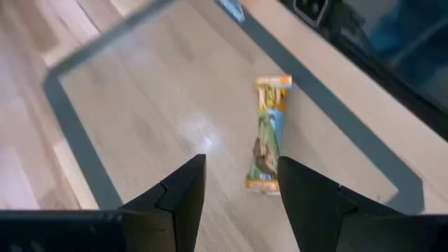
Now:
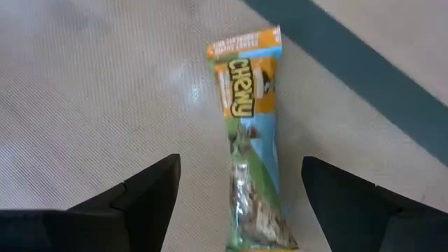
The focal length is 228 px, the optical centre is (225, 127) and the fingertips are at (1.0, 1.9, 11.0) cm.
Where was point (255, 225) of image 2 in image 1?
[265, 161]
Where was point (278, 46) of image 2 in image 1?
[290, 85]
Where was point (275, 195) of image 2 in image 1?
[277, 148]
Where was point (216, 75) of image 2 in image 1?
[258, 91]
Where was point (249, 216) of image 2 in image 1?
[263, 156]
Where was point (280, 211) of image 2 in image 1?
[279, 158]
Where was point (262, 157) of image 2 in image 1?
[274, 129]
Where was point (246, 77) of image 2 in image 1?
[273, 94]
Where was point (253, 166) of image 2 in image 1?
[269, 132]
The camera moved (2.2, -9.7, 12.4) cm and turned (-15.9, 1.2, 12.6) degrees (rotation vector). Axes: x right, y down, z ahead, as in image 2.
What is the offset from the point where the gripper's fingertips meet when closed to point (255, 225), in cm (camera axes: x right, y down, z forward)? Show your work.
Same point in image 1: (265, 161)
Lens distortion: small
With the camera's turn undone = (265, 161) rotated by (15.9, -1.2, -12.6) degrees = (260, 89)
Shift in y = 89 - 225 = -136 px
Pixels from centre = 89 - 127 = -38 px
Depth = (focal length × move down - pixels from centre × move ahead) / shift = (228 × (-9.7) - (-38) × 12.4) / (-136) = (-2211.6 - (-471.2)) / (-136) = -1740.4 / (-136) = 12.8 cm
Right of the camera = (x - centre x) × depth / focal length = (255 - 225) × 12.8 / 228 = 1.7 cm
Down from the camera = (y - centre y) × depth / focal length = (225 - 127) × 12.8 / 228 = 5.5 cm
From the fingertips = (right, down, depth) - fingertips = (1.7, 5.5, 12.8) - (1.0, 1.9, 11.0) = (0.7, 3.6, 1.8) cm
Between the fingers? no
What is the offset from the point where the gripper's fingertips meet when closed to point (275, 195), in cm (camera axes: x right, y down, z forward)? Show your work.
Same point in image 1: (277, 148)
Lens distortion: small
With the camera's turn undone = (277, 148) rotated by (15.9, -1.2, -12.6) degrees = (269, 73)
Shift in y = 73 - 195 = -122 px
Pixels from centre = 73 - 127 = -54 px
Depth = (focal length × move down - pixels from centre × move ahead) / shift = (228 × (-9.7) - (-54) × 12.4) / (-122) = (-2211.6 - (-669.6)) / (-122) = -1542 / (-122) = 12.6 cm
Right of the camera = (x - centre x) × depth / focal length = (275 - 225) × 12.6 / 228 = 2.8 cm
Down from the camera = (y - centre y) × depth / focal length = (195 - 127) × 12.6 / 228 = 3.8 cm
From the fingertips = (right, down, depth) - fingertips = (2.8, 3.8, 12.6) - (1.0, 1.9, 11.0) = (1.8, 1.9, 1.6) cm
Between the fingers? no
